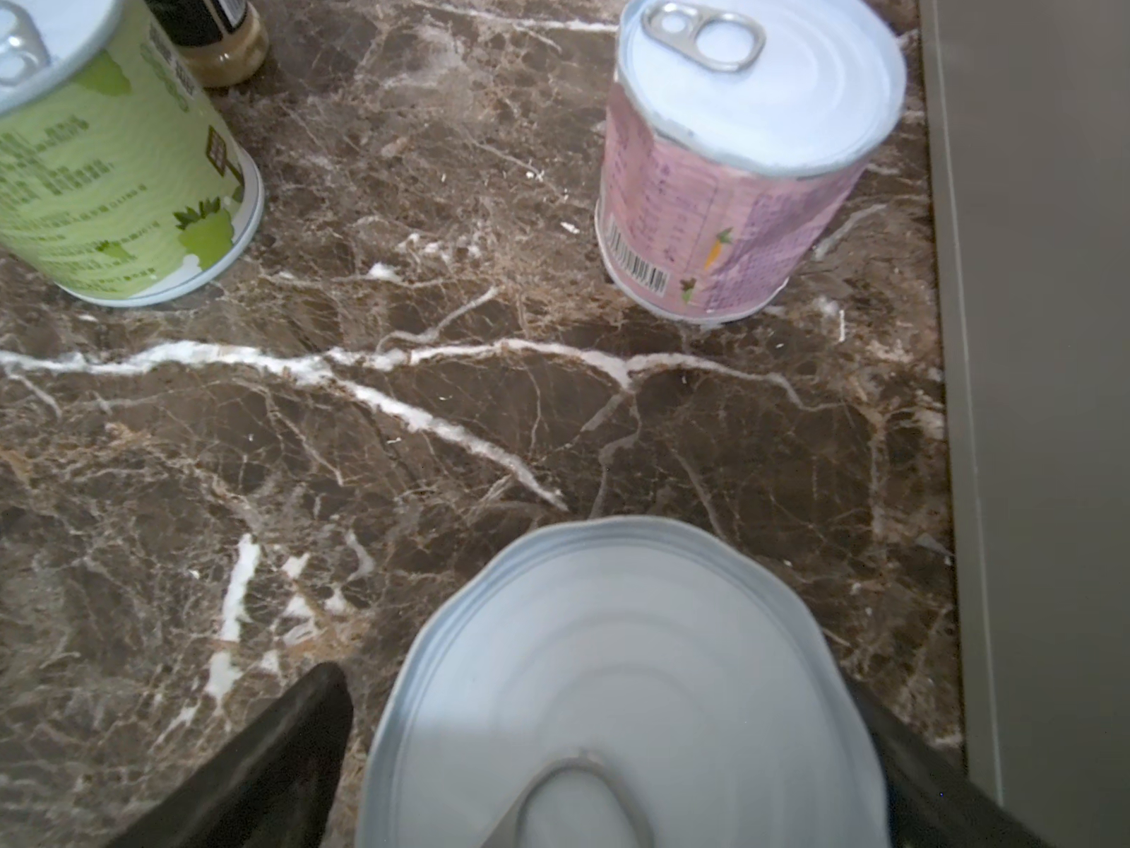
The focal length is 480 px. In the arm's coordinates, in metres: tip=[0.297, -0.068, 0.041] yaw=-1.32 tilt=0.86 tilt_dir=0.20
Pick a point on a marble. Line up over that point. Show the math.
Marble: at (210, 487)
Going straight down, the gripper lands at: (569, 699)
Offset right in the image ≈ -0.104 m
Offset up in the image ≈ 0.050 m
Image right, in the arm's axes = (cos(yaw), sin(yaw)) = (cos(-1.32), sin(-1.32)) = (0.248, -0.969)
Image up, in the arm's axes = (-sin(yaw), cos(yaw)) = (0.969, 0.248)
Move = offset right × image right + offset up × image up = -0.104 × (0.248, -0.969) + 0.050 × (0.969, 0.248) = (0.023, 0.113) m
Goal = tip + move = (0.297, -0.068) + (0.023, 0.113) = (0.320, 0.045) m
Distance to move = √(0.023² + 0.113²) = 0.115 m
Lined up before moving (within 0.02 m)? 0.115 ≥ 0.02, so no
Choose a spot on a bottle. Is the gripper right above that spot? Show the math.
Bottle: at (219, 37)
Going straight down, the gripper lands at: (569, 699)
Offset right in the image ≈ -0.130 m
Offset up in the image ≈ 0.206 m
Image right, in the arm's axes = (cos(yaw), sin(yaw)) = (cos(-1.32), sin(-1.32)) = (0.248, -0.969)
Image up, in the arm's axes = (-sin(yaw), cos(yaw)) = (0.969, 0.248)
Move = offset right × image right + offset up × image up = -0.130 × (0.248, -0.969) + 0.206 × (0.969, 0.248) = (0.167, 0.177) m
Goal = tip + move = (0.297, -0.068) + (0.167, 0.177) = (0.464, 0.109) m
Distance to move = √(0.167² + 0.177²) = 0.243 m
Lined up (within 0.02 m)? 0.243 ≥ 0.02, so no
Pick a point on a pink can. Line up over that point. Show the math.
Pink can: at (756, 98)
Going straight down, the gripper lands at: (569, 699)
Offset right in the image ≈ 0.045 m
Offset up in the image ≈ 0.127 m
Image right, in the arm's axes = (cos(yaw), sin(yaw)) = (cos(-1.32), sin(-1.32)) = (0.248, -0.969)
Image up, in the arm's axes = (-sin(yaw), cos(yaw)) = (0.969, 0.248)
Move = offset right × image right + offset up × image up = 0.045 × (0.248, -0.969) + 0.127 × (0.969, 0.248) = (0.134, -0.012) m
Goal = tip + move = (0.297, -0.068) + (0.134, -0.012) = (0.431, -0.080) m
Distance to move = √(0.134² + (-0.012)²) = 0.135 m
Lined up before moving (within 0.02 m)? 0.135 ≥ 0.02, so no
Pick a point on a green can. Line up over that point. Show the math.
Green can: at (68, 139)
Going straight down, the gripper lands at: (569, 699)
Offset right in the image ≈ -0.123 m
Offset up in the image ≈ 0.116 m
Image right, in the arm's axes = (cos(yaw), sin(yaw)) = (cos(-1.32), sin(-1.32)) = (0.248, -0.969)
Image up, in the arm's axes = (-sin(yaw), cos(yaw)) = (0.969, 0.248)
Move = offset right × image right + offset up × image up = -0.123 × (0.248, -0.969) + 0.116 × (0.969, 0.248) = (0.082, 0.148) m
Goal = tip + move = (0.297, -0.068) + (0.082, 0.148) = (0.379, 0.080) m
Distance to move = √(0.082² + 0.148²) = 0.169 m
Lined up before moving (within 0.02 m)? 0.169 ≥ 0.02, so no
